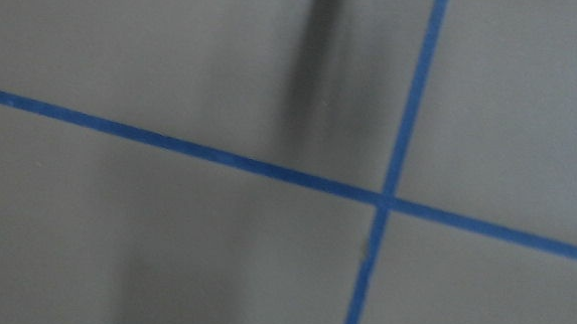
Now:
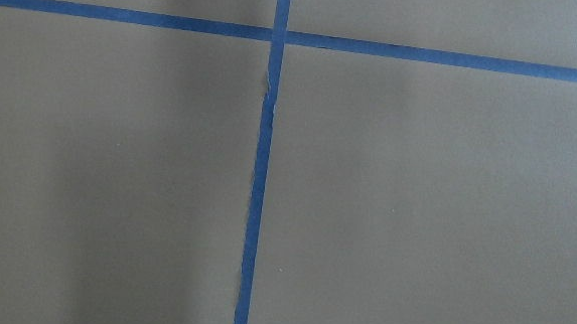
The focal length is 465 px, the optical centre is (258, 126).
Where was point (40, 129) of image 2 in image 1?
[128, 264]
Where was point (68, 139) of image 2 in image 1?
[155, 279]
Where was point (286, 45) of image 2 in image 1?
[391, 212]
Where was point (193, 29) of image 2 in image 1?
[296, 182]
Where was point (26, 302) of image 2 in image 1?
out of view
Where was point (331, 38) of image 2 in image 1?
[440, 211]
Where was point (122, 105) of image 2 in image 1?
[213, 251]
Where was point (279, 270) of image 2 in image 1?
out of view
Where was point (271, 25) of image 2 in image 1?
[378, 190]
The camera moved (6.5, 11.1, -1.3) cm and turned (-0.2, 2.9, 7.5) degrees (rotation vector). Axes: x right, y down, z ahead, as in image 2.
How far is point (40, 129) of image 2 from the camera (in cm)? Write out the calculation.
In image 1: (128, 264)
Lens distortion: small
Corrected for the turn = (128, 264) rotated by (0.2, -2.9, -7.5) degrees = (122, 282)
Parallax in y = 282 - 129 = 153 px
Pixels from centre = 282 - 126 = 156 px
Depth = (focal length * move down - pixels from centre * move ahead) / parallax = (465 * 11.1 - 156 * (-1.3)) / 153 = (5161.5 - (-202.8)) / 153 = 5364.3 / 153 = 35.1 cm
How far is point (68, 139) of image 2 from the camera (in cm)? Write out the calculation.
In image 1: (155, 279)
Lens distortion: small
Corrected for the turn = (155, 279) rotated by (0.2, -2.9, -7.5) degrees = (151, 293)
Parallax in y = 293 - 139 = 154 px
Pixels from centre = 293 - 126 = 167 px
Depth = (focal length * move down - pixels from centre * move ahead) / parallax = (465 * 11.1 - 167 * (-1.3)) / 154 = (5161.5 - (-217.1)) / 154 = 5378.6 / 154 = 34.9 cm
